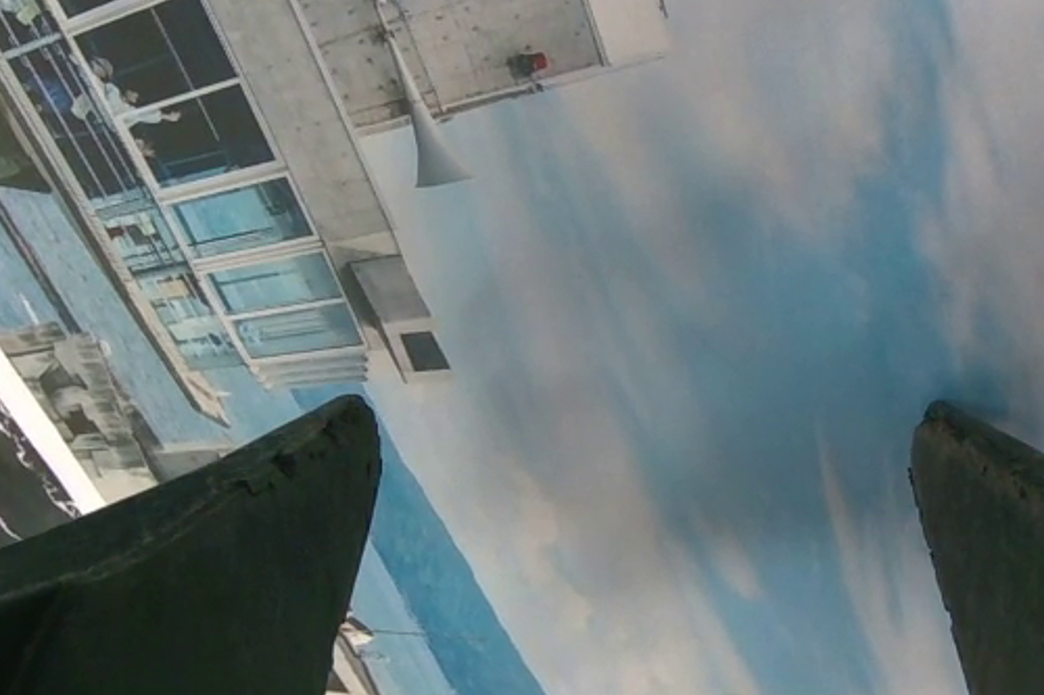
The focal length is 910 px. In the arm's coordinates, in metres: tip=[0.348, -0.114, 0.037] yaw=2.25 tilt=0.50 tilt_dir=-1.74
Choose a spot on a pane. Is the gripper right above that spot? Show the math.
Pane: pixel (289, 280)
Spot straight below the gripper: (676, 365)
Error right in the image ≈ -0.085 m
Error up in the image ≈ 0.002 m
Image right, in the arm's axes = (cos(yaw), sin(yaw)) = (cos(2.25), sin(2.25)) = (-0.628, 0.778)
Image up, in the arm's axes = (-sin(yaw), cos(yaw)) = (-0.778, -0.628)
Move = error right · image right + error up · image up = -0.085 · (-0.628, 0.778) + 0.002 · (-0.778, -0.628) = (0.052, -0.067) m
Goal = tip + move = (0.348, -0.114) + (0.052, -0.067) = (0.400, -0.181) m
Distance to move = √(0.052² + (-0.067)²) = 0.085 m
Lined up (within 0.02 m)? 0.085 ≥ 0.02, so no
